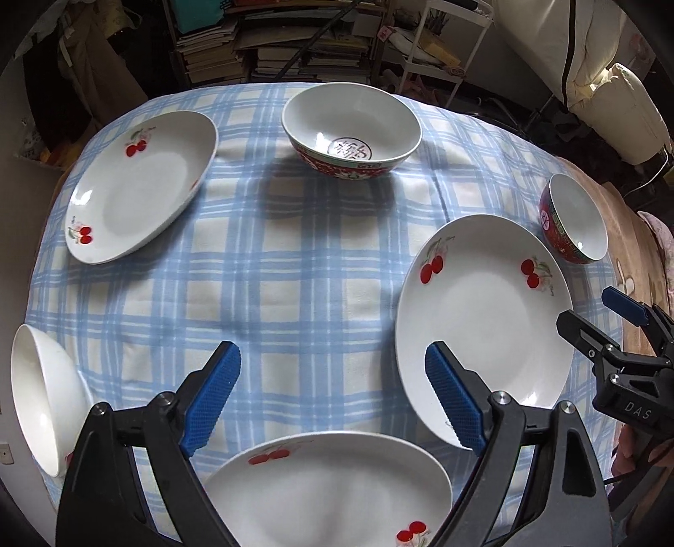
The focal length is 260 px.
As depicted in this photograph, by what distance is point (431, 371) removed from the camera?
0.325ft

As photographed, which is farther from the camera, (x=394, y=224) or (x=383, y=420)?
(x=394, y=224)

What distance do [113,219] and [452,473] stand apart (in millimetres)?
384

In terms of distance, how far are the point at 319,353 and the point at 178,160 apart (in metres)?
0.230

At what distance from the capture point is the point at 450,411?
0.254 ft

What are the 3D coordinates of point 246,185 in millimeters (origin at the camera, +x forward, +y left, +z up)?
(202, 74, 74)

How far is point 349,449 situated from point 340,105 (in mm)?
281

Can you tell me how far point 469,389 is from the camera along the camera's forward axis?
0.234 ft

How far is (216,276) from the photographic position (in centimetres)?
17.6

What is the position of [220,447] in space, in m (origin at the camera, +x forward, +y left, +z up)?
(0.143, 0.082, -0.125)

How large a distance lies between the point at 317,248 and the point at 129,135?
27.2cm

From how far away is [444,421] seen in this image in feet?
0.482

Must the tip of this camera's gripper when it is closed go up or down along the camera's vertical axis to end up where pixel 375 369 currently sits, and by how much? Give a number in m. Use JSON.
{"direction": "down", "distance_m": 0.031}

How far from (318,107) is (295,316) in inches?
7.34

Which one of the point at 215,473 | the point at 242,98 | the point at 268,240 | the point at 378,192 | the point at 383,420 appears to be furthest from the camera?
the point at 242,98

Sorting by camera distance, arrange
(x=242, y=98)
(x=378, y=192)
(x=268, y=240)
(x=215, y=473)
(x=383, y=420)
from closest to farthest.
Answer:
(x=215, y=473) → (x=383, y=420) → (x=268, y=240) → (x=378, y=192) → (x=242, y=98)

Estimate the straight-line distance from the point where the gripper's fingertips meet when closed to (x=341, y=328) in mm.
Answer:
42

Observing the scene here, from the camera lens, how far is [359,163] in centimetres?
16.4

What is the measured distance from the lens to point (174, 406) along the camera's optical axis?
0.062 meters

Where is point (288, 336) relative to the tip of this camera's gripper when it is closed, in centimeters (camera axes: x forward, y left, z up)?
(3.9, 3.0, -0.7)

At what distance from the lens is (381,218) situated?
201 mm

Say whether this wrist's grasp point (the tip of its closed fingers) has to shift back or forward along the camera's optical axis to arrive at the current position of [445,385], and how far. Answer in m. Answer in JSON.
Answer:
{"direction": "back", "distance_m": 0.046}

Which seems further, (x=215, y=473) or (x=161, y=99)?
(x=161, y=99)

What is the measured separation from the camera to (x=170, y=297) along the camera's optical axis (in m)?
0.166

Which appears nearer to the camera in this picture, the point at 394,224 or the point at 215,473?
the point at 215,473

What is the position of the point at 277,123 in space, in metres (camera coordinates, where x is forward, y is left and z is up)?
(0.230, 0.057, 0.155)

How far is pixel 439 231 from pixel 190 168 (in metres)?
0.228
